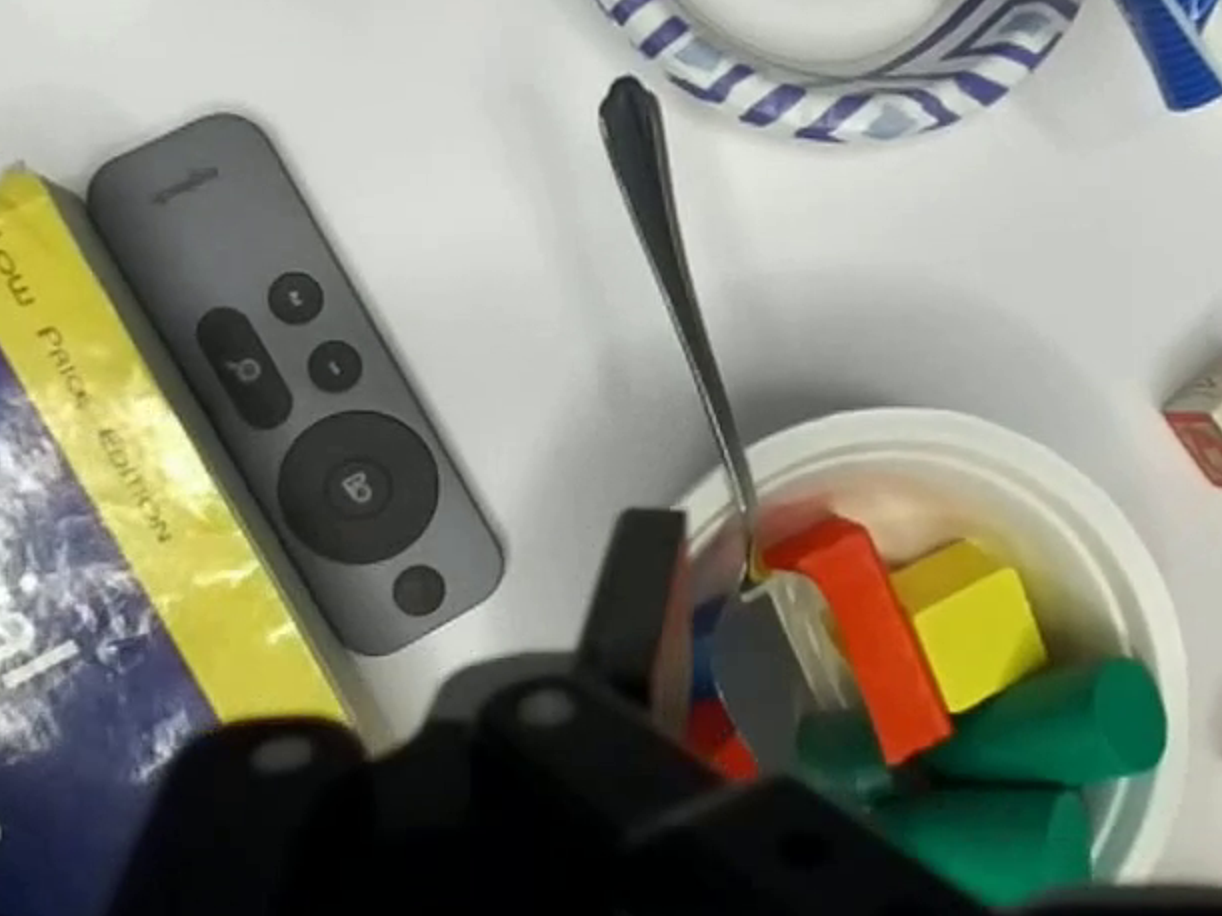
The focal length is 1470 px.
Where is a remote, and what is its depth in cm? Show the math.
Position in the image: (199, 211)
Edges: (158, 140), (437, 626)
Apparent size = √((437 - 158)² + (626 - 140)²) = 560 px
Real size ≈ 13.8 cm
Depth = focal length × real size / apparent size = 1470 × 13.8 / 560 = 36.2 cm
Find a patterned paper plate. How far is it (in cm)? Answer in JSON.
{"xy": [777, 77], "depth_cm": 39.9}
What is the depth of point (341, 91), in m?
0.375
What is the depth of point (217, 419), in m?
0.361
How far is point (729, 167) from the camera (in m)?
0.399
